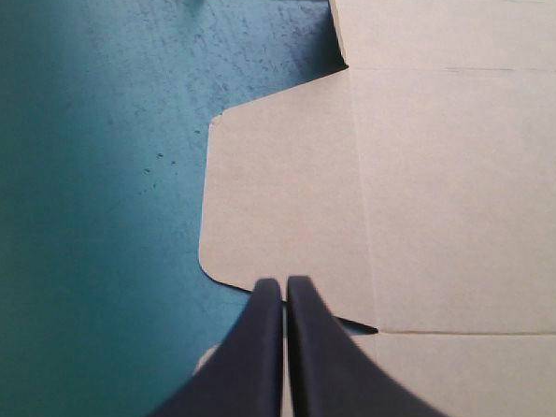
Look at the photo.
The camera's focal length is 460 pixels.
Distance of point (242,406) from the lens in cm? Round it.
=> 7 centimetres
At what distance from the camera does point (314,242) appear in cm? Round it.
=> 28 centimetres
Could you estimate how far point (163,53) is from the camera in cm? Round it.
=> 35 centimetres
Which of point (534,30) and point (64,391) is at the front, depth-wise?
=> point (64,391)
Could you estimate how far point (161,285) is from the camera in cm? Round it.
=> 26 centimetres
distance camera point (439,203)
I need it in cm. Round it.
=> 30 centimetres
